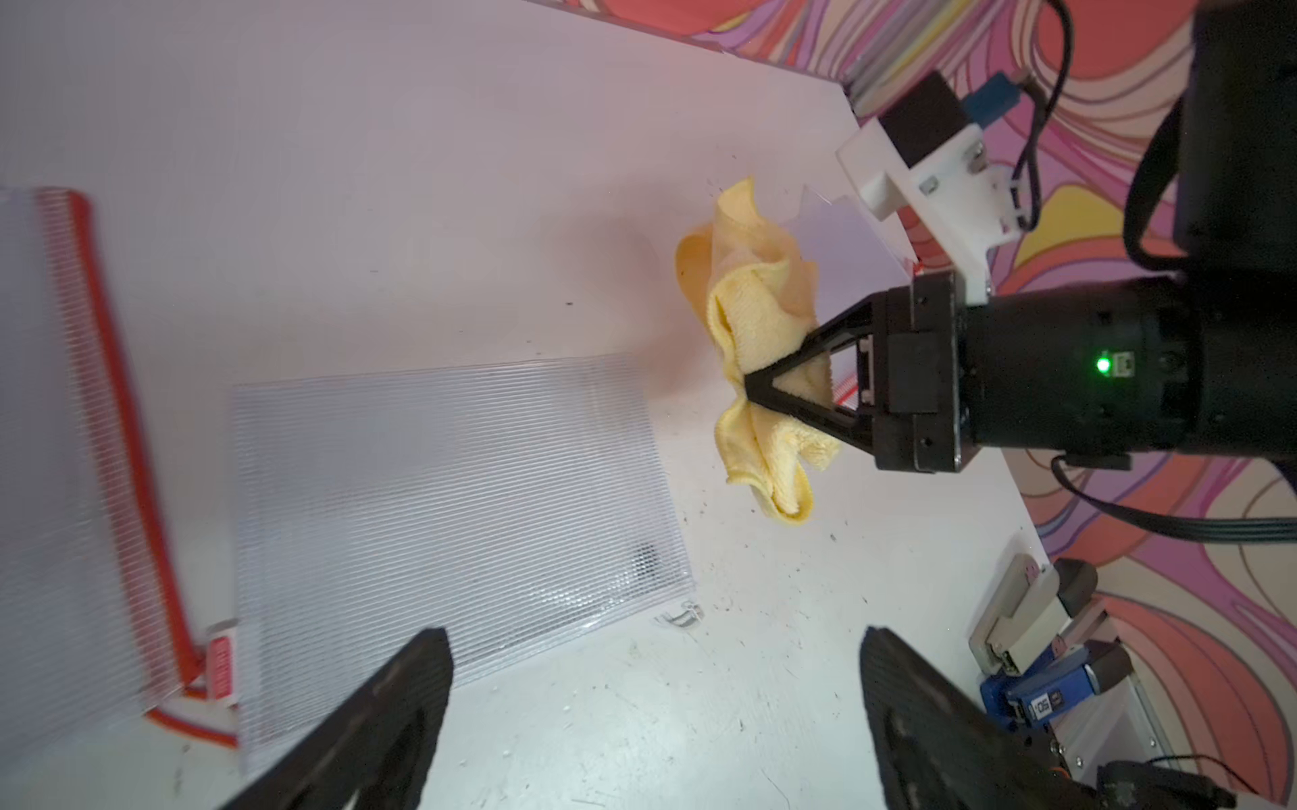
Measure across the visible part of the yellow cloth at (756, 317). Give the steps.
True span ≈ 16.8 cm
Opposite edges: (727, 189), (804, 521)
Apparent span = √((804 - 727)² + (521 - 189)²) = 341 px
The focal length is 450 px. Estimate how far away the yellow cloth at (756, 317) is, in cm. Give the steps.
Depth = focal length · true span / apparent span = 450 · 16.8 / 341 = 22.2 cm
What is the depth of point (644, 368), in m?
0.360
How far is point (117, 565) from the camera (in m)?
0.202
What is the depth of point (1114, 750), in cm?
46.5
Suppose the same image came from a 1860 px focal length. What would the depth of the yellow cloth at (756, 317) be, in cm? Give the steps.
Depth = focal length · true span / apparent span = 1860 · 16.8 / 341 = 91.6 cm
